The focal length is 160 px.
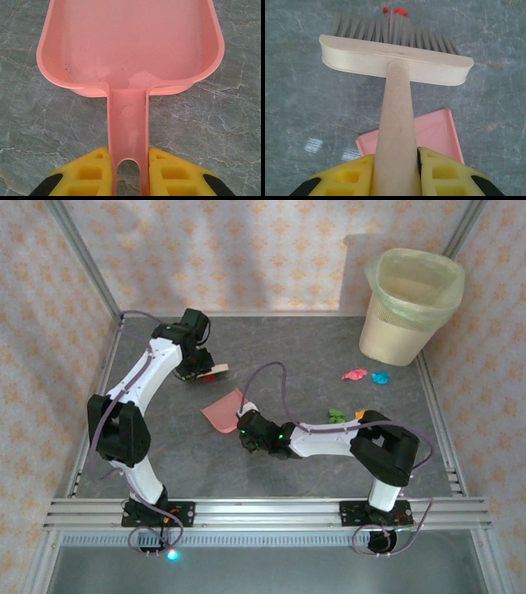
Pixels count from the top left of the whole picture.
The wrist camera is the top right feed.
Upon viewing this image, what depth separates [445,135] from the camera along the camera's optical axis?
253 millimetres

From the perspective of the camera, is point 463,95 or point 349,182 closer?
point 349,182

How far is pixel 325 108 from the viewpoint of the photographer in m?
0.225

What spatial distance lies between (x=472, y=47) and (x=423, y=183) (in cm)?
22.7

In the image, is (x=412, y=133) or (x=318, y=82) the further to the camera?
(x=318, y=82)

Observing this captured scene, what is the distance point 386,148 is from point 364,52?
3.78 inches

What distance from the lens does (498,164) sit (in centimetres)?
27.4

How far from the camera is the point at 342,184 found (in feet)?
0.216

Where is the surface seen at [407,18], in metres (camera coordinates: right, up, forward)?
(0.018, 0.104, 0.209)

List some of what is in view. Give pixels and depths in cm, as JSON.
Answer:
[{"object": "brush", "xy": [395, 65], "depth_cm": 14.1}]

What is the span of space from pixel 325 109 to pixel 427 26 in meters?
0.184

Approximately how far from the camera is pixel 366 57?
0.146 metres

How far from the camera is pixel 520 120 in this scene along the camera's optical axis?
0.264m

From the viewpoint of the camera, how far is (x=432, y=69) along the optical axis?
0.153 meters

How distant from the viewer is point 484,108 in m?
0.253

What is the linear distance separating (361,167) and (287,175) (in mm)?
230

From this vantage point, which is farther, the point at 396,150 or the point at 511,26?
the point at 511,26

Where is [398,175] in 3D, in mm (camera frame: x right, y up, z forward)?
(2, -33, 69)
